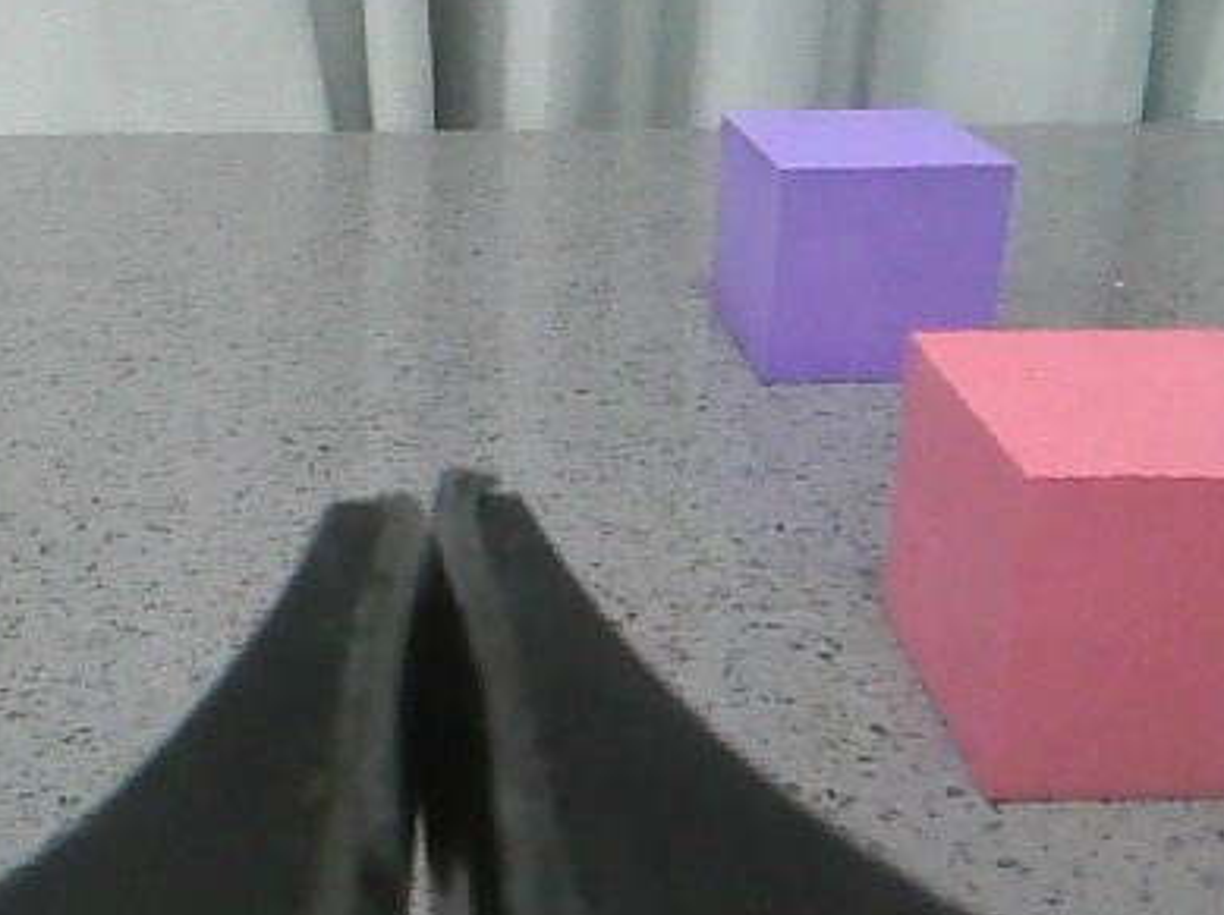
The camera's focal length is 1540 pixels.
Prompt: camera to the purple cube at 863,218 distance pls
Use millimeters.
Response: Close to 395 mm.

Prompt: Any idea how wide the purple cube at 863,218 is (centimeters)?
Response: It measures about 7.7 cm.

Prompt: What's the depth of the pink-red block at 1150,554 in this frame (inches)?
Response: The camera is 9.4 in from the pink-red block at 1150,554.

